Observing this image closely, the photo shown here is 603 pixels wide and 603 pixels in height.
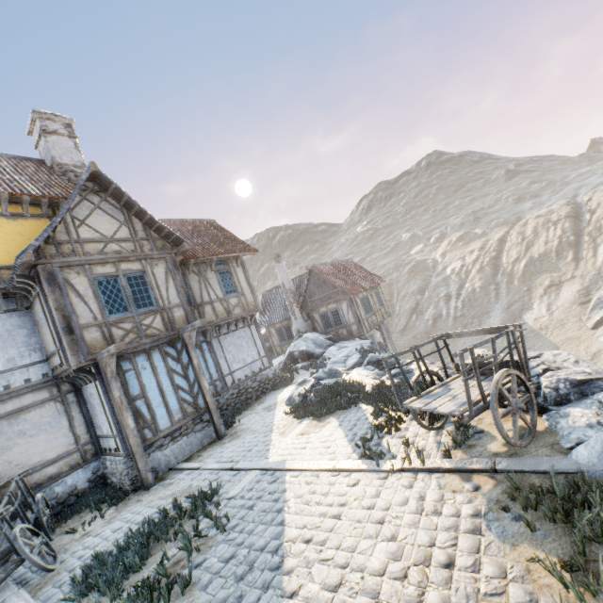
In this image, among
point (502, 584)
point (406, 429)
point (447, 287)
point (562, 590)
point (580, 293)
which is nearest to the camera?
point (562, 590)

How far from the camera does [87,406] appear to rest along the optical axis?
10195mm

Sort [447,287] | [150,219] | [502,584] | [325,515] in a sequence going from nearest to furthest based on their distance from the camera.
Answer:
[502,584], [325,515], [150,219], [447,287]

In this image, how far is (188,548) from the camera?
17.1ft

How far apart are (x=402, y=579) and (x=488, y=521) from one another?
4.21 ft

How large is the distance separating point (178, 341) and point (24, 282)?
467cm

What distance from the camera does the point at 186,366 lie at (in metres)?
10.9

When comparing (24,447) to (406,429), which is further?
(24,447)

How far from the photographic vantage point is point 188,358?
10.7 metres

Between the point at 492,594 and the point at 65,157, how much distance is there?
58.5 feet

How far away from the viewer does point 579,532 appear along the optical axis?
2.96 meters

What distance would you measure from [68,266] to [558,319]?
130ft

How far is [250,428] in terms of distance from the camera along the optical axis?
10.6 m

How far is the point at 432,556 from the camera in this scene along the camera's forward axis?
11.6ft

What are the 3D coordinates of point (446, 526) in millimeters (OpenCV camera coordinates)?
(1862, 2892, 3881)

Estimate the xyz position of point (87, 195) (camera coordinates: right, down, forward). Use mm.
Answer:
(-7043, -3483, 9906)

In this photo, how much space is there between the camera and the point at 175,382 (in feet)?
34.3

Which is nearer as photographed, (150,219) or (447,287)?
(150,219)

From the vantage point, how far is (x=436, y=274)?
5194cm

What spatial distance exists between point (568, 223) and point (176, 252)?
5097cm

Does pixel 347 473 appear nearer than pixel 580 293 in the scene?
Yes

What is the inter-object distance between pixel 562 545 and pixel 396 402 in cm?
464

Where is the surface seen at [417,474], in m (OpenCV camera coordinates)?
(1.95, 2.89, 5.05)
